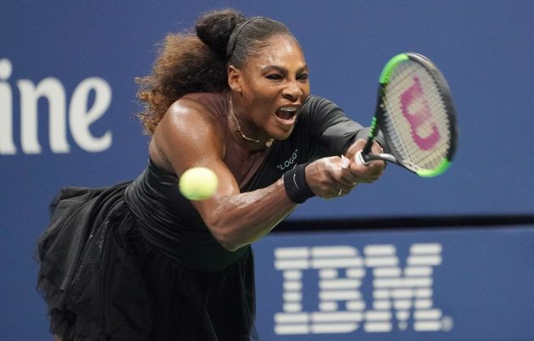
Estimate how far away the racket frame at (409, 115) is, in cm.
1163.8
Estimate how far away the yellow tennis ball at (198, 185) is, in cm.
1179.2
